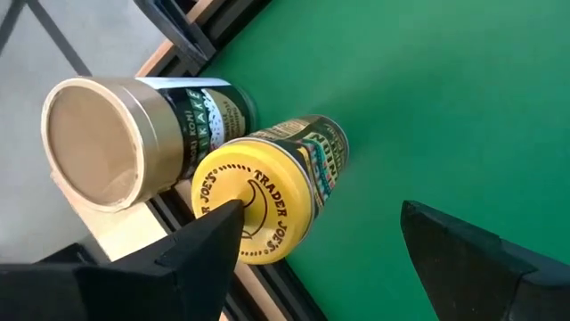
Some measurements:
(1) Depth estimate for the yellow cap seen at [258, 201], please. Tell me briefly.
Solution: It's about 96 millimetres away.
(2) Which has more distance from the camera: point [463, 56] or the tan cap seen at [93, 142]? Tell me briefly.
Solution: Point [463, 56], I'd say.
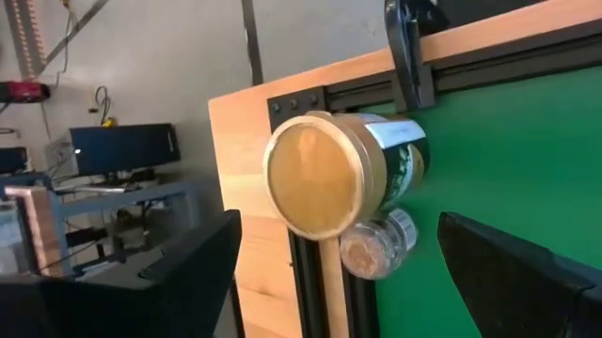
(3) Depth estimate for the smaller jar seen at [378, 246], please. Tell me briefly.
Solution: It's about 188 millimetres away.
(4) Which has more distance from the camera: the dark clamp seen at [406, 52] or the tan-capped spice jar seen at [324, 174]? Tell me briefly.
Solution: The dark clamp, I'd say.
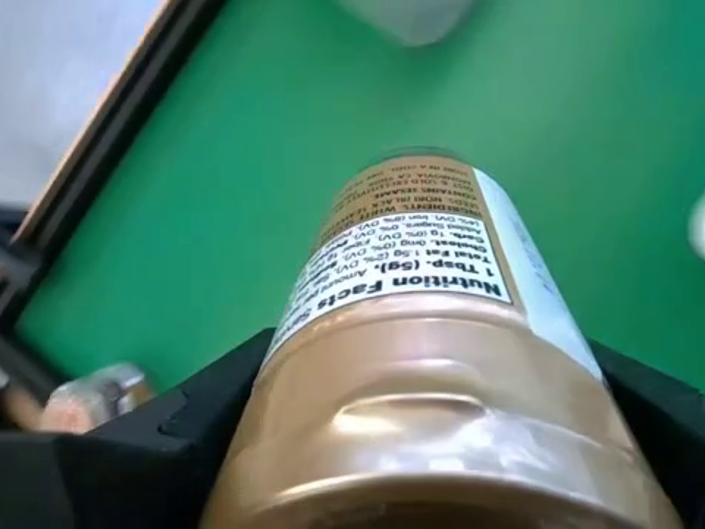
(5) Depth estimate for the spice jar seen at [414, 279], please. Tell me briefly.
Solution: It's about 73 millimetres away.
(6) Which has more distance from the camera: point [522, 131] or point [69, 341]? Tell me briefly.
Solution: Point [69, 341], I'd say.
